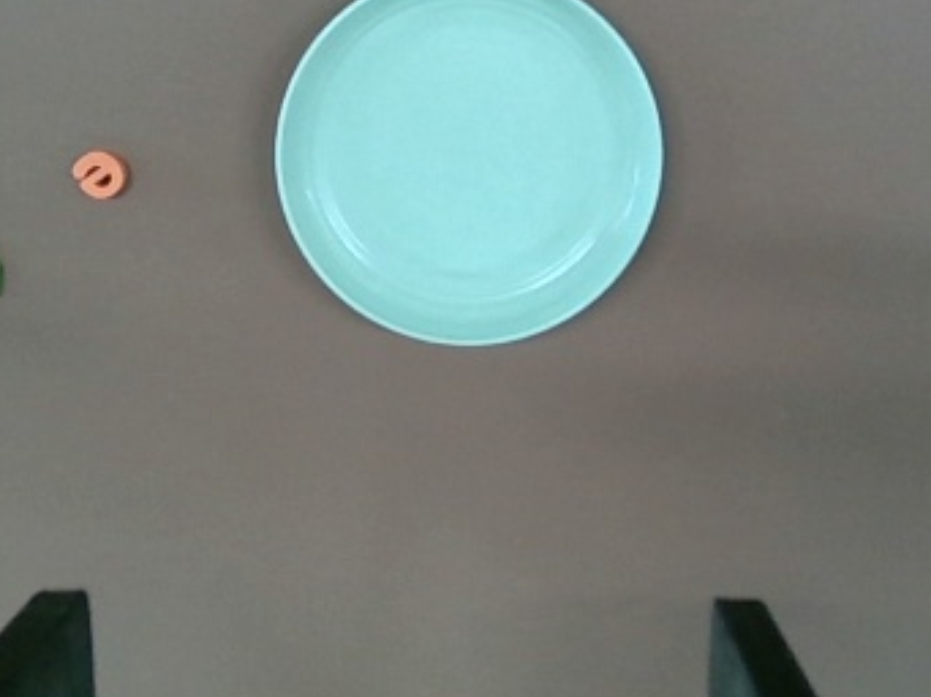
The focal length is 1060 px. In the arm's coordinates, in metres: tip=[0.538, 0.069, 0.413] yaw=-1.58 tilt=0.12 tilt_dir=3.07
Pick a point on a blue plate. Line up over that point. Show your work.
Blue plate: pixel (469, 123)
Where the gripper would land: (457, 173)
Offset right in the image: about 0.007 m
Offset up in the image: about 0.027 m
Image right, in the arm's axes = (cos(yaw), sin(yaw)) = (cos(-1.58), sin(-1.58)) = (-0.009, -1.000)
Image up, in the arm's axes = (-sin(yaw), cos(yaw)) = (1.000, -0.009)
Move = offset right * image right + offset up * image up = 0.007 * (-0.009, -1.000) + 0.027 * (1.000, -0.009) = (0.027, -0.007) m
Target = tip + move = (0.538, 0.069) + (0.027, -0.007) = (0.565, 0.062) m
Distance to move = sqrt(0.027^2 + (-0.007)^2) = 0.028 m
Lined up already (within 0.02 m)? 0.028 >= 0.02, so no
